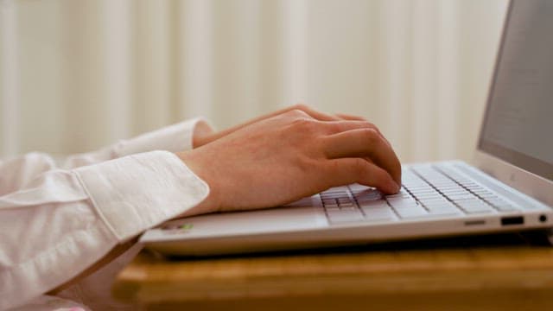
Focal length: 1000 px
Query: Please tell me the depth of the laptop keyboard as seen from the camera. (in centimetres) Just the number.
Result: 57
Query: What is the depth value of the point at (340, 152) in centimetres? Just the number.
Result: 59
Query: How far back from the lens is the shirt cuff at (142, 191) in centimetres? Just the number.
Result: 55
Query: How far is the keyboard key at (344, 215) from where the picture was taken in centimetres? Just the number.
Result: 53
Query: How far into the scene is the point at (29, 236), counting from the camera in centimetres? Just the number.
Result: 54
